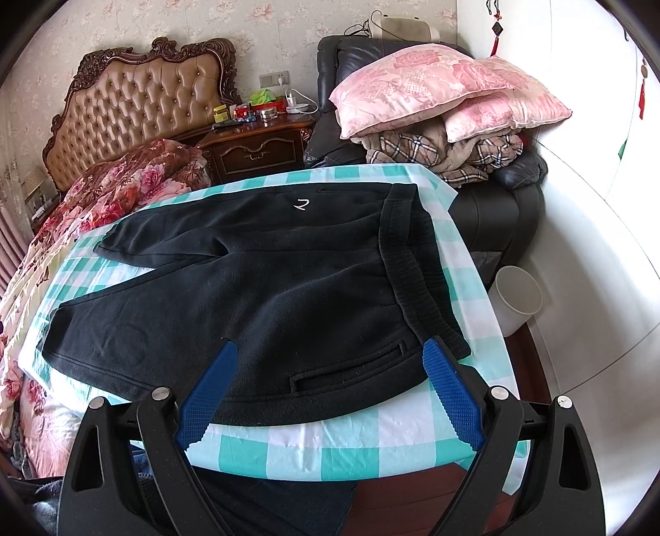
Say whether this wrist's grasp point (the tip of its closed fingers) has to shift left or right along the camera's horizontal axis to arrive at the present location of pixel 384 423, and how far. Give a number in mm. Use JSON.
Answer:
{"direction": "right", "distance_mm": 51}

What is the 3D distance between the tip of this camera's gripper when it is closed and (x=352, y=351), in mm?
129

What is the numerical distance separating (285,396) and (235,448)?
0.088m

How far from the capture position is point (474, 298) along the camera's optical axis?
0.986 feet

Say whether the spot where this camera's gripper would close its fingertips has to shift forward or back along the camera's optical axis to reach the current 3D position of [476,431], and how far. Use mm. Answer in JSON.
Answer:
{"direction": "back", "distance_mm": 70}

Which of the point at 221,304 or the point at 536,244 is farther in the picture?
the point at 536,244

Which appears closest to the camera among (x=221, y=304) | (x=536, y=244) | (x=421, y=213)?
(x=221, y=304)

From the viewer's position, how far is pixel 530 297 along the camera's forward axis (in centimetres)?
79.2

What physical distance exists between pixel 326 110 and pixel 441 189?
0.818 m

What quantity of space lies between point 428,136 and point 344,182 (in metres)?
0.402

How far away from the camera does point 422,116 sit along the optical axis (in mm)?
603

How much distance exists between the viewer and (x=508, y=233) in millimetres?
742

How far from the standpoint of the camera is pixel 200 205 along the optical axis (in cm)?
49.9

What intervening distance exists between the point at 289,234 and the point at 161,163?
45.33 inches

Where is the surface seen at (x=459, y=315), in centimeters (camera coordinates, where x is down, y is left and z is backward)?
(5.3, -15.9, -28.7)

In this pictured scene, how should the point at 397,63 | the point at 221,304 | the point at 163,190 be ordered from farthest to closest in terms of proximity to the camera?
the point at 163,190 → the point at 397,63 → the point at 221,304

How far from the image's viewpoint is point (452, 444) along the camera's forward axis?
0.190m

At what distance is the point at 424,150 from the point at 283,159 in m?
0.697

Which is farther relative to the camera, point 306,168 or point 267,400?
point 306,168

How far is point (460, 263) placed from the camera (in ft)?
1.119

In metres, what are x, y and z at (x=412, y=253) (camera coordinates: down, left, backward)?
(-0.025, -0.103, -0.317)

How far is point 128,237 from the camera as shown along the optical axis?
1.626ft

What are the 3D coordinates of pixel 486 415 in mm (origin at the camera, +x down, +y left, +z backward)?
(47, -51, -63)

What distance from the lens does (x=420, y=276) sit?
0.288 meters

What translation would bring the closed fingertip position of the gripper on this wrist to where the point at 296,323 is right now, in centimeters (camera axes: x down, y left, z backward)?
(1.7, 3.9, -13.5)

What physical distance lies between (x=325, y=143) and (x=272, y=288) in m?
0.609

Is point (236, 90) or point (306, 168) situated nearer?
point (306, 168)
